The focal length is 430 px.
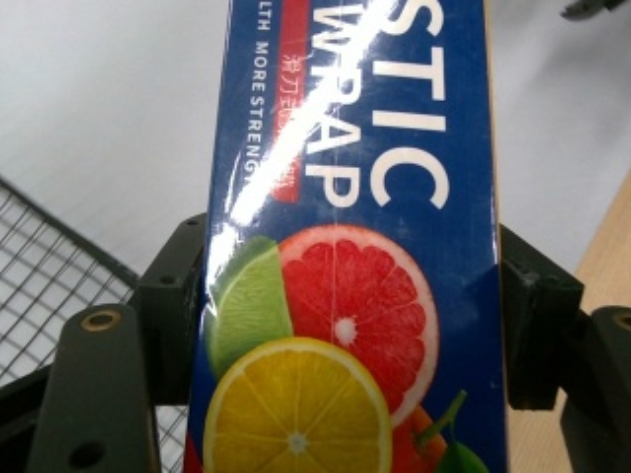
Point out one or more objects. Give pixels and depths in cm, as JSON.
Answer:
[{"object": "box", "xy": [350, 237], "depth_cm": 8.1}]

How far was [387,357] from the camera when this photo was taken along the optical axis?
0.076m

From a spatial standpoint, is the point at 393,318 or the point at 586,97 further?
the point at 586,97

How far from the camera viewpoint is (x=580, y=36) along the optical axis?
30.9 centimetres

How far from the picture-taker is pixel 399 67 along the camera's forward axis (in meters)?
0.090

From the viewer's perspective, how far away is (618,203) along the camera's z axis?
0.975 ft

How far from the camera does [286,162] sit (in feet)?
0.275

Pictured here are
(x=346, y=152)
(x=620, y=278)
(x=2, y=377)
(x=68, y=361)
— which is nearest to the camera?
(x=68, y=361)

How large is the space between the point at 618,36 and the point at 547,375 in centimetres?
33.2

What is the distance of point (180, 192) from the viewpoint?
10.06 inches

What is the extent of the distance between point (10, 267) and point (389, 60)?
249 mm

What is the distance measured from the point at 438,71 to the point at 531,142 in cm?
22.6

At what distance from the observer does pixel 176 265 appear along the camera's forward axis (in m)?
0.081

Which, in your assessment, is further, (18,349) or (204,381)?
(18,349)

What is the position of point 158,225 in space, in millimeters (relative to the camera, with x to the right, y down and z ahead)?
(-93, -6, 250)

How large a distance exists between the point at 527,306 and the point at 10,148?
11.63 inches

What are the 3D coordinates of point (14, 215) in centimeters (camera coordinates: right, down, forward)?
(-18.0, -1.2, 24.5)

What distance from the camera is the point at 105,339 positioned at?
2.57 inches
